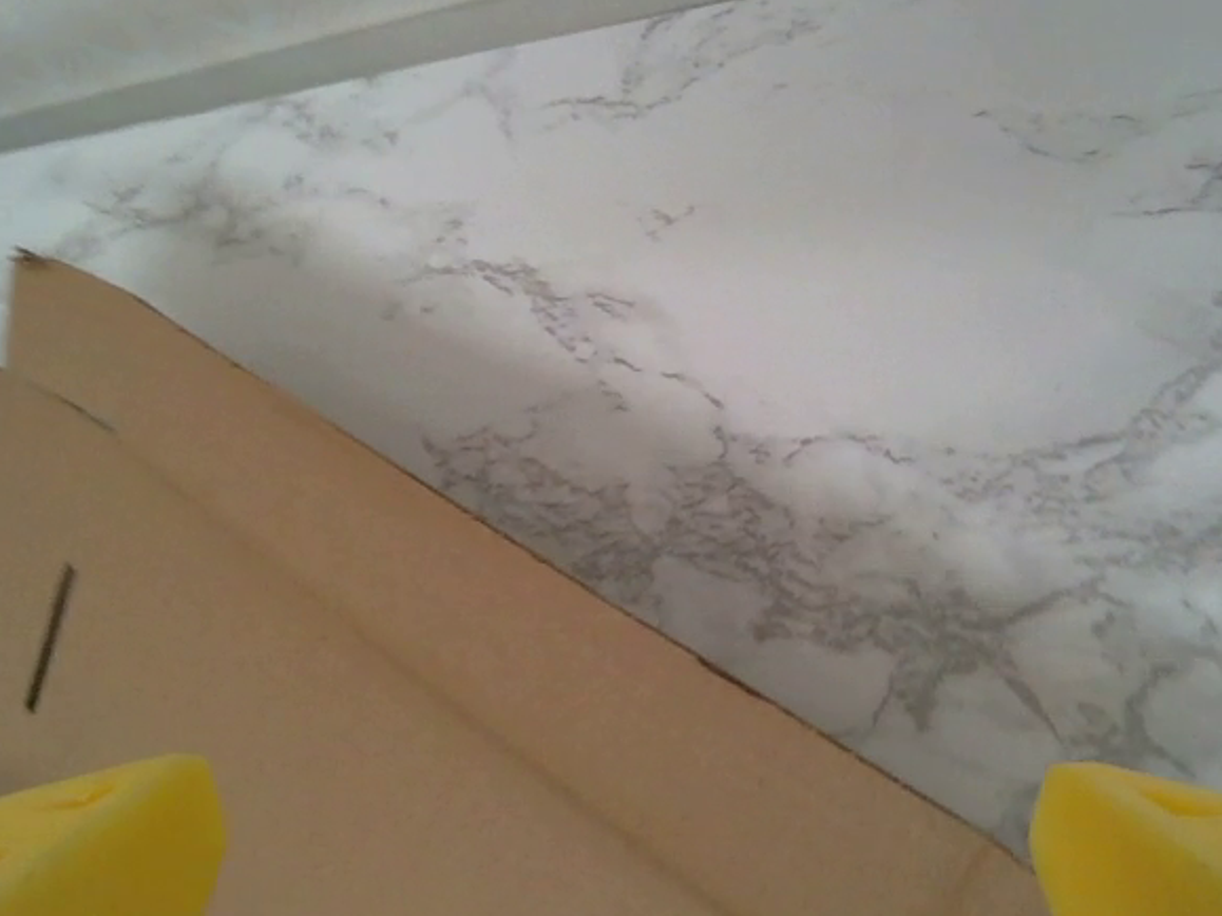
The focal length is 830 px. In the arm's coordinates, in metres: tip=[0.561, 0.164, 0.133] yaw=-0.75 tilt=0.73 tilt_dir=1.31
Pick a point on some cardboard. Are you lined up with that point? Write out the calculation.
Cardboard: pixel (798, 862)
Spot straight below the gripper: (795, 731)
Gap right in the picture ≈ -0.002 m
Gap up in the picture ≈ -0.027 m
Picture right, in the arm's axes = (cos(yaw), sin(yaw)) = (cos(-0.75), sin(-0.75)) = (0.732, -0.682)
Picture up, in the arm's axes = (-sin(yaw), cos(yaw)) = (0.682, 0.732)
Move = gap right × picture right + gap up × picture up = -0.002 × (0.732, -0.682) + (-0.027) × (0.682, 0.732) = (-0.020, -0.018) m
Target = tip + move = (0.561, 0.164) + (-0.020, -0.018) = (0.541, 0.146) m
Length of the move = √((-0.020)² + (-0.018)²) = 0.027 m
Lined up (within 0.02 m)? 0.027 ≥ 0.02, so no
